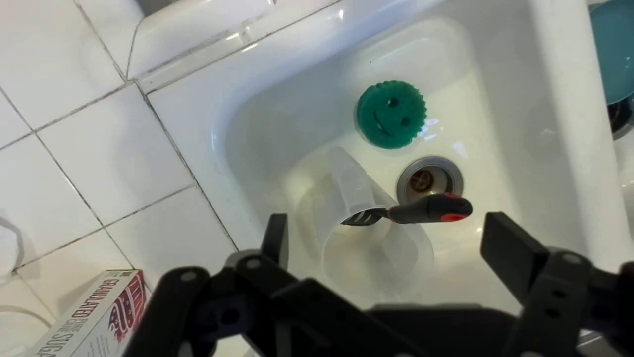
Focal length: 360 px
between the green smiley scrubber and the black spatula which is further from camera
the green smiley scrubber
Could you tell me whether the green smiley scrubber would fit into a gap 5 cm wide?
no
